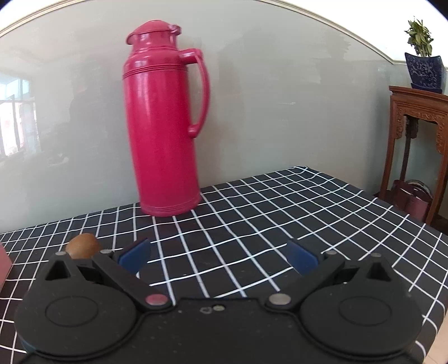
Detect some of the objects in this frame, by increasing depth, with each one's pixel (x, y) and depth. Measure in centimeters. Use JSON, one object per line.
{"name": "brown round object", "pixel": [84, 245], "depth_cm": 24.2}
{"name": "pink thermos flask", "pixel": [162, 133], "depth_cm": 34.9}

